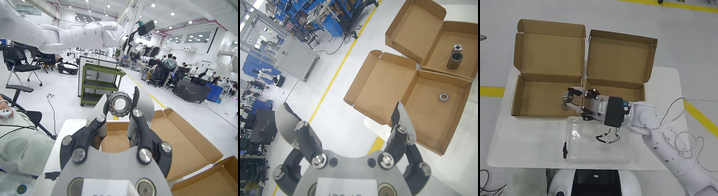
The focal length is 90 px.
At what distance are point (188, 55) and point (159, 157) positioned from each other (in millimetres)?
7033

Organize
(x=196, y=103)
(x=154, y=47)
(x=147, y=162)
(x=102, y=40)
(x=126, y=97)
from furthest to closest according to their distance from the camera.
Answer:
(x=196, y=103) → (x=102, y=40) → (x=154, y=47) → (x=126, y=97) → (x=147, y=162)

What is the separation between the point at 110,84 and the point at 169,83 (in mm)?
3344

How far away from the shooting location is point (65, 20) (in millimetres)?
5850

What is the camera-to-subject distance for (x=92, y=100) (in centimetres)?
167.0

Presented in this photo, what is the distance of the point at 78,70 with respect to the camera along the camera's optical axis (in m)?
3.41

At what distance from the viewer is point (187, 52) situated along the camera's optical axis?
5055 millimetres

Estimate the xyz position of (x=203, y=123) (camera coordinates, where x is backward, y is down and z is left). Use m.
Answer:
(-1.966, 0.675, -2.064)

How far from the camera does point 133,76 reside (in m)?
4.50

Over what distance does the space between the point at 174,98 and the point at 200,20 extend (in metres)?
4.37

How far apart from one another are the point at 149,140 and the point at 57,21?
8725mm

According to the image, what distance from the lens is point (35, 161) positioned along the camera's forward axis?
422mm

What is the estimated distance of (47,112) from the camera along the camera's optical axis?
136.6cm

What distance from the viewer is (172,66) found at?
3.19m

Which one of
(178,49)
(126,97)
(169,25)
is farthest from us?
(178,49)

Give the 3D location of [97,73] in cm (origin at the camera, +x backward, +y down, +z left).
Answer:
(-170.0, -40.3, 35.4)

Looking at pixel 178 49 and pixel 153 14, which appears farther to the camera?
pixel 178 49

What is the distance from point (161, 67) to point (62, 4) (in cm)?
739.1

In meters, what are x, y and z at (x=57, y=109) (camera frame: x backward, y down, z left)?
(-1.477, 0.249, 0.994)

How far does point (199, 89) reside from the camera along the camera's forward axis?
103.46 inches

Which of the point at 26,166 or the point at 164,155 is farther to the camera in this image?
the point at 26,166

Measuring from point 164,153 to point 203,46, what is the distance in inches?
273.50

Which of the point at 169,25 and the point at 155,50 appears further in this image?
the point at 169,25
